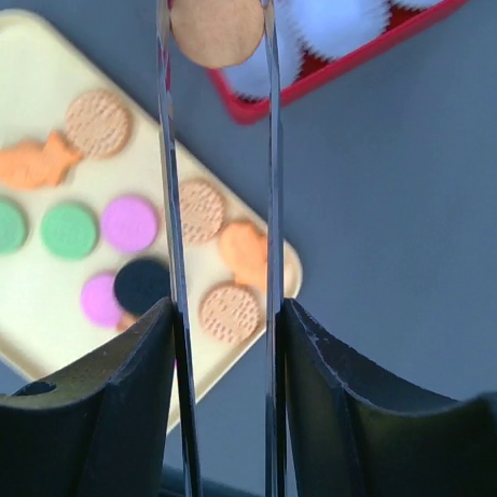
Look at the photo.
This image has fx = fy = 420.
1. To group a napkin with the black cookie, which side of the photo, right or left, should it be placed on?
Left
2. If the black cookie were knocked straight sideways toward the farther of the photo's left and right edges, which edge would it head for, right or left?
Right
